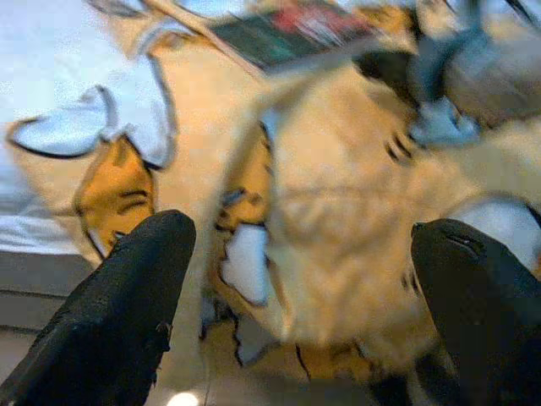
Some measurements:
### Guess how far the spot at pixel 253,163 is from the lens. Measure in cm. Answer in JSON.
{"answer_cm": 34.9}

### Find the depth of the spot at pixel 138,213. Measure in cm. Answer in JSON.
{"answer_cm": 36.8}

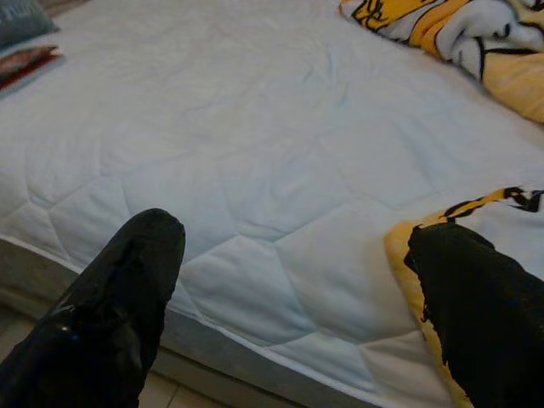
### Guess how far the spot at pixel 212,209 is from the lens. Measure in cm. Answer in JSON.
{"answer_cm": 35.3}

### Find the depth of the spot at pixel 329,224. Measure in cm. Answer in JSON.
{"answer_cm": 31.4}

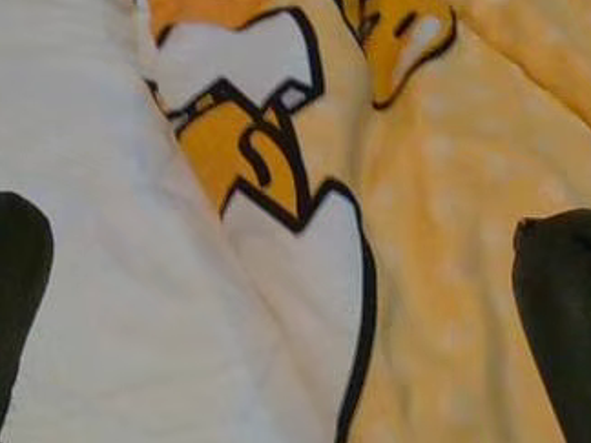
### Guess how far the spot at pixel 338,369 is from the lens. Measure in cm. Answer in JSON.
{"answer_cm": 28.5}

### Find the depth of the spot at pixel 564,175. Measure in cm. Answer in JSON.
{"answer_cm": 32.9}

